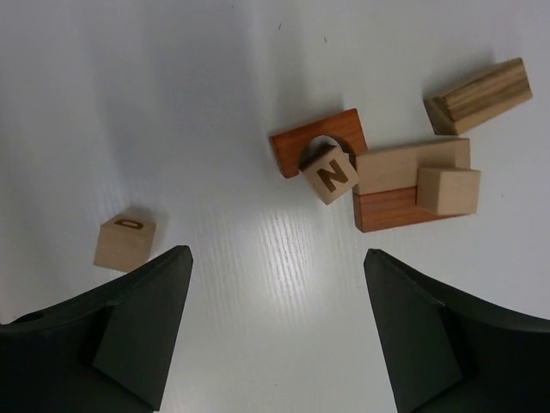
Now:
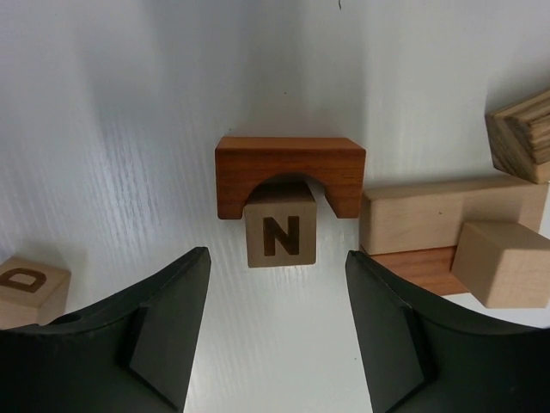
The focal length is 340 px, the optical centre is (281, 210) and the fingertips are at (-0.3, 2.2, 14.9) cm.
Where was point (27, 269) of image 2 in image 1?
[130, 220]
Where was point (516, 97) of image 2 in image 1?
[438, 88]
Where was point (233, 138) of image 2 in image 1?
[278, 128]
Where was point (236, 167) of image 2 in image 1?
[286, 143]
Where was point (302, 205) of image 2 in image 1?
[334, 152]
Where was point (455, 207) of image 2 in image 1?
[411, 158]
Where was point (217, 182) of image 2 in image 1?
[277, 156]
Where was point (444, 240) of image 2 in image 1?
[408, 182]
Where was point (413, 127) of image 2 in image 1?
[378, 111]
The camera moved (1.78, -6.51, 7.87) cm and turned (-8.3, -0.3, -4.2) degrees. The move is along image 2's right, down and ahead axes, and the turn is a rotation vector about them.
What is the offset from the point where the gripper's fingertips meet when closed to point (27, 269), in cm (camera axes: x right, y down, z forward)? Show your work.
Match in image 1: (130, 220)
Lens distortion: small
Without the rotation = (130, 220) rotated by (8.3, 0.3, 4.2) degrees = (132, 160)
Parallax in y = 160 - 269 = -109 px
Pixels from centre = 160 - 210 = -50 px
Depth = (focal length * move down - pixels from centre * move ahead) / parallax = (340 * (-6.51) - (-50) * 7.87) / (-109) = (-2213.4 - (-393.5)) / (-109) = -1819.9 / (-109) = 16.7 cm
Right of the camera ~ -12.7 cm
Down from the camera ~ 2.9 cm
Offset = (right, down, depth) - fingertips = (-12.7, 2.9, 16.7) - (-0.3, 2.2, 14.9) = (-12.4, 0.7, 1.8) cm
Would the fingertips close on that exact spot? no
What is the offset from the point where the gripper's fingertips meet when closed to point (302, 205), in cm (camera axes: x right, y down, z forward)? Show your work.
Match in image 1: (334, 152)
Lens distortion: small
Without the rotation = (334, 152) rotated by (8.3, 0.3, 4.2) degrees = (344, 104)
Parallax in y = 104 - 205 = -101 px
Pixels from centre = 104 - 210 = -106 px
Depth = (focal length * move down - pixels from centre * move ahead) / parallax = (340 * (-6.51) - (-106) * 7.87) / (-101) = (-2213.4 - (-834.22)) / (-101) = -1379.18 / (-101) = 13.7 cm
Right of the camera = (x - centre x) * depth / focal length = (302 - 281) * 13.7 / 340 = 0.8 cm
Down from the camera = (y - centre y) * depth / focal length = (205 - 210) * 13.7 / 340 = -0.2 cm
Offset = (right, down, depth) - fingertips = (0.8, -0.2, 13.7) - (-0.3, 2.2, 14.9) = (1.1, -2.4, -1.2) cm
Would the fingertips close on that exact spot? no
